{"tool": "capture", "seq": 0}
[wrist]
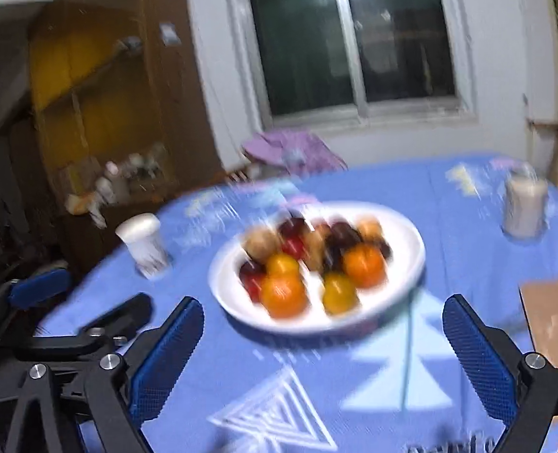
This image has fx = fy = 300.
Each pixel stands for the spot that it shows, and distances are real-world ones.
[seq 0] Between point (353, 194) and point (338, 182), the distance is 8.0cm.
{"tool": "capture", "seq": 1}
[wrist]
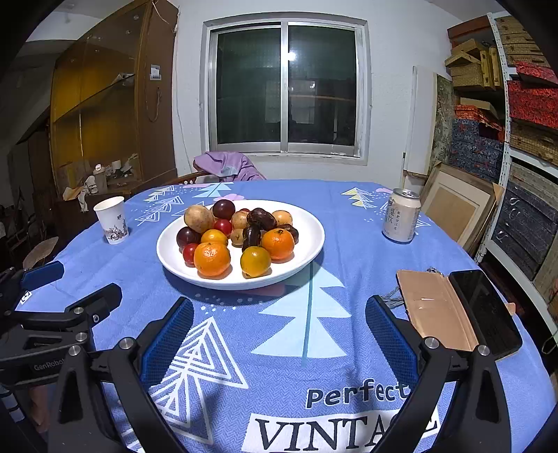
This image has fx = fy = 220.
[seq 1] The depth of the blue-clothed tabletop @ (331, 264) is 30.6cm.
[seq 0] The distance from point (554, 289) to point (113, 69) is 189.6cm.
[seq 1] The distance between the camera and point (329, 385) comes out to 14.8cm.
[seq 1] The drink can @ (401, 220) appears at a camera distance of 33.8cm.
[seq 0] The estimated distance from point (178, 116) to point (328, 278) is 129.2cm.
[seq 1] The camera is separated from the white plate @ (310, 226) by 35.5cm.
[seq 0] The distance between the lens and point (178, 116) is 131.8cm.
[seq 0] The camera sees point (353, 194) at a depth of 56.9cm.
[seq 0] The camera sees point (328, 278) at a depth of 29.5cm.
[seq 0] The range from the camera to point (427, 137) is 128.7cm.
